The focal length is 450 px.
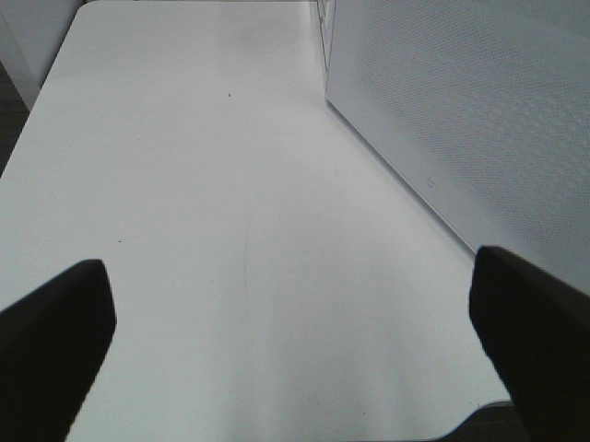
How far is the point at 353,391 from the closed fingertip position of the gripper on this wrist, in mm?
257

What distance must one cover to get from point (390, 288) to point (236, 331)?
139 millimetres

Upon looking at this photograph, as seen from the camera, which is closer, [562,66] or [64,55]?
[562,66]

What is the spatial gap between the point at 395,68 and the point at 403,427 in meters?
0.296

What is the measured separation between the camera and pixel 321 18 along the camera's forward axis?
0.643 m

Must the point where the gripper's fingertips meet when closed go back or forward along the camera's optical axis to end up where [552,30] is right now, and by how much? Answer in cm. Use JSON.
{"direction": "forward", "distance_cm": 14.7}

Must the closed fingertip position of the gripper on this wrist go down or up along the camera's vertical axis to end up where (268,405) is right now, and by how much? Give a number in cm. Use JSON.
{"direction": "down", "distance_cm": 12.0}

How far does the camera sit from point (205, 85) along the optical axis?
582 millimetres

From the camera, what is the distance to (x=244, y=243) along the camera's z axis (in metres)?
0.430

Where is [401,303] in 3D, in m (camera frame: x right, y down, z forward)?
(0.093, 0.089, 0.394)

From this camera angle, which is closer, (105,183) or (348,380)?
(348,380)

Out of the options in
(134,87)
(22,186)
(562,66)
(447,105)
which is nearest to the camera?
(562,66)

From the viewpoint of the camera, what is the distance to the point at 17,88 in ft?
1.856

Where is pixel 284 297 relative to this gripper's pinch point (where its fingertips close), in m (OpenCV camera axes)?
(-0.008, 0.053, 0.274)

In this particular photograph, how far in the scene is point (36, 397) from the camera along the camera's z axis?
0.288 feet

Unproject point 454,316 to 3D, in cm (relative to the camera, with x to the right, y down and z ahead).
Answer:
(13.6, 9.8, 38.8)

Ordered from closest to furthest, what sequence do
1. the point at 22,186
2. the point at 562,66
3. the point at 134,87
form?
1. the point at 562,66
2. the point at 22,186
3. the point at 134,87

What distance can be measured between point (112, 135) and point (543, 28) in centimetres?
43.1

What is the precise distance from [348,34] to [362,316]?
0.905 ft

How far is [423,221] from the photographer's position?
45.0 cm

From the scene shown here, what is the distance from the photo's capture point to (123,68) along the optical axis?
23.61 inches

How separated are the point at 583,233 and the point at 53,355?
31.5cm

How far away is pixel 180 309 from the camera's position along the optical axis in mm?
387

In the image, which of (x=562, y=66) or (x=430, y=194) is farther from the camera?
(x=430, y=194)

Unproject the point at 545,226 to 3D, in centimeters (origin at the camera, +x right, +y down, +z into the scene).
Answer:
(17.9, 1.9, 32.6)

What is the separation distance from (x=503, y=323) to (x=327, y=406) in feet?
0.867

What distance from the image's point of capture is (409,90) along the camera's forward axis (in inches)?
16.03
